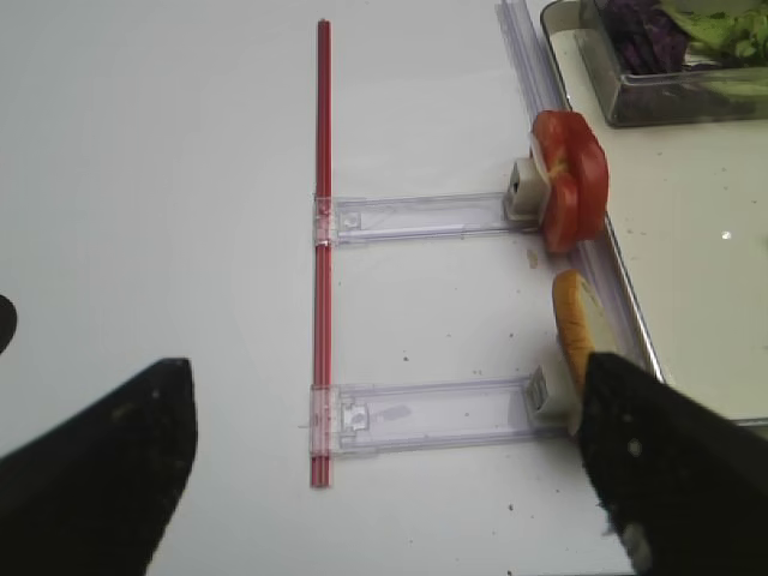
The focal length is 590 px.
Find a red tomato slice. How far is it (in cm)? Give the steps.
Pixel: (561, 216)
Endpoints: (560, 175), (560, 252)
Apparent size = 252 − 175 = 77 px
Real size ≈ 4.6 cm
Depth = focal length × real size / apparent size = 590 × 4.6 / 77 = 35.2 cm
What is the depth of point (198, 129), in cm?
46.3
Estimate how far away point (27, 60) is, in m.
0.514
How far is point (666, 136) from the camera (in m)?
0.441
